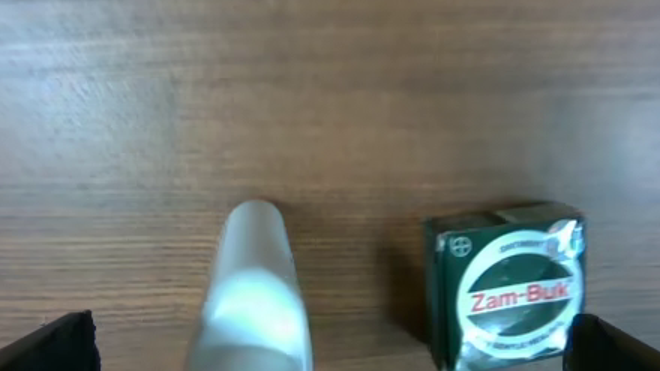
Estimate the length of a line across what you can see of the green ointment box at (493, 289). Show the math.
True size ≈ 6.6 cm
Edge pixels: (428, 298), (584, 277)
Size in the image = √((584 − 428)² + (298 − 277)²) = 157 px
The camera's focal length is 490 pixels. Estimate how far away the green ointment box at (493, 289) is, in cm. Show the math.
Depth = focal length × true size / size in the image = 490 × 6.6 / 157 = 20.6 cm
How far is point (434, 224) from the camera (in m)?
0.209
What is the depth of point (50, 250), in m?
0.203
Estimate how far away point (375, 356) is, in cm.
22.6
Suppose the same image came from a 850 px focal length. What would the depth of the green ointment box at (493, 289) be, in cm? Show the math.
Depth = focal length × true size / size in the image = 850 × 6.6 / 157 = 35.7 cm
